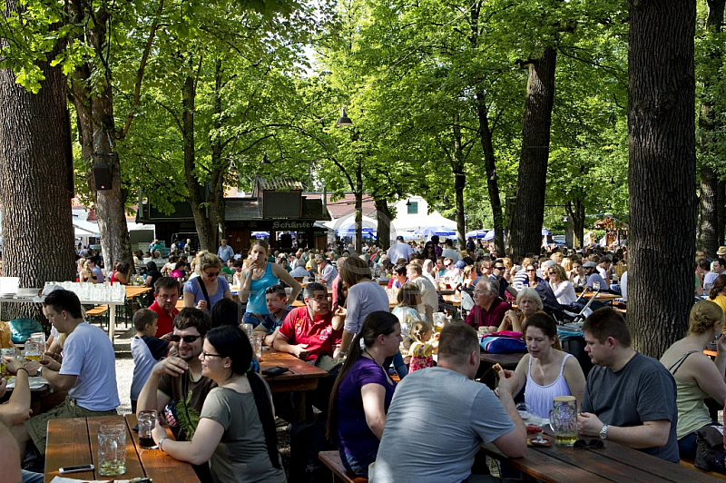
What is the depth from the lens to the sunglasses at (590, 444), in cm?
395.3
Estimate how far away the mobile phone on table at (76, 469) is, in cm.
357.9
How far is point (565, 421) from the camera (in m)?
4.000
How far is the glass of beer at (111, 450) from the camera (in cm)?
357.4
